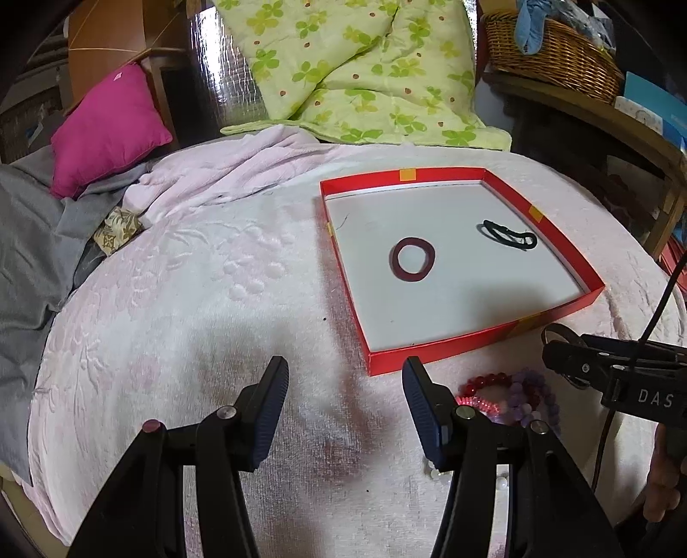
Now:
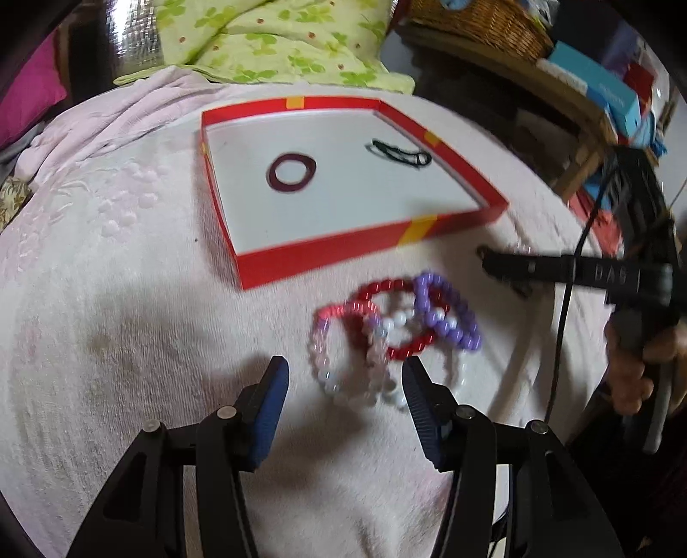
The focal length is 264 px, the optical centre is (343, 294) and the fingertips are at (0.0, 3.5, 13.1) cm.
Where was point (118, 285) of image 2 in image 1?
[248, 349]
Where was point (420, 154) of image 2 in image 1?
[526, 235]
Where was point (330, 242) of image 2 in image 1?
[449, 343]
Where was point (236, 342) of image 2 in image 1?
[359, 418]
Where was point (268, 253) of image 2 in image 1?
[397, 351]
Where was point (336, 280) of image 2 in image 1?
[450, 372]
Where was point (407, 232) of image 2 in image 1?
[514, 328]
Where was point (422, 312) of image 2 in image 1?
[513, 406]
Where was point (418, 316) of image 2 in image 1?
[510, 411]
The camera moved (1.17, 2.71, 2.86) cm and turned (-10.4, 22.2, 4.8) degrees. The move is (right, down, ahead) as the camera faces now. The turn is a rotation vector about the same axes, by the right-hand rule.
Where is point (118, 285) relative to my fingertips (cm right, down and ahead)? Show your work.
Same point in image 1: (248, 349)
Lens distortion: too large to triangulate
Depth ≈ 13.3 cm
Right of the camera ≈ -15.5 cm
Down from the camera ≈ -0.6 cm
From the fingertips = (right, down, depth) - fingertips = (-15.5, -0.6, 13.3) - (0.0, 3.5, 13.1) = (-15.5, -4.1, 0.2) cm
If I closed now, would that point be between the fingertips? no
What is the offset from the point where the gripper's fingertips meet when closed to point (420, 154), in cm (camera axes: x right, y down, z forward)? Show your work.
Same point in image 1: (526, 235)
Lens distortion: too large to triangulate
Depth ≈ 25.1 cm
Right of the camera ≈ 8.5 cm
Down from the camera ≈ -15.3 cm
From the fingertips = (right, down, depth) - fingertips = (8.5, -15.3, 25.1) - (0.0, 3.5, 13.1) = (8.5, -18.8, 12.0) cm
If I closed now, would that point be between the fingertips? no
